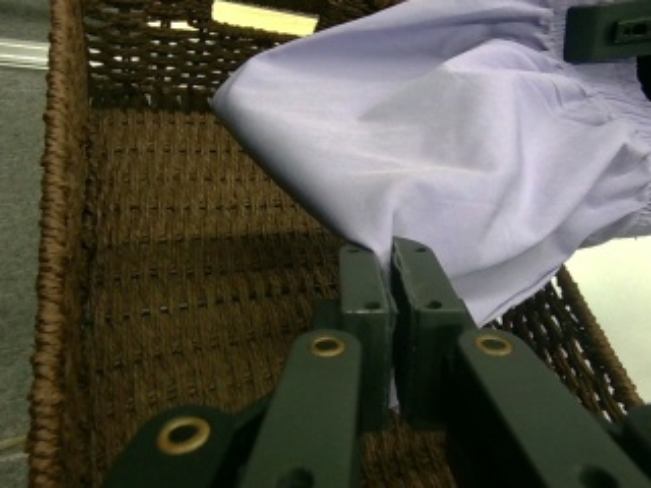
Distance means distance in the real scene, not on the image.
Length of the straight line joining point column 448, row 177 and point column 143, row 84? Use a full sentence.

distance from point column 448, row 177 to point column 143, row 84 is roughly 29.2 centimeters

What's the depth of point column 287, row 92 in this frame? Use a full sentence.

From the viewpoint of this photo, point column 287, row 92 is 17.1 centimeters away.

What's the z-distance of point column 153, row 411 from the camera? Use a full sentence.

From where the picture was taken, point column 153, row 411 is about 24.3 centimeters away.

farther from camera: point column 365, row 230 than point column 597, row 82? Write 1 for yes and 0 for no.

0

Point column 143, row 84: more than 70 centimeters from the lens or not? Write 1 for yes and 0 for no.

0

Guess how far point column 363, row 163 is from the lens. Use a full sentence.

The depth of point column 363, row 163 is 14.3 centimeters.

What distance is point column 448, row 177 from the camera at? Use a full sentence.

The z-distance from the camera to point column 448, row 177 is 13.9 centimeters.

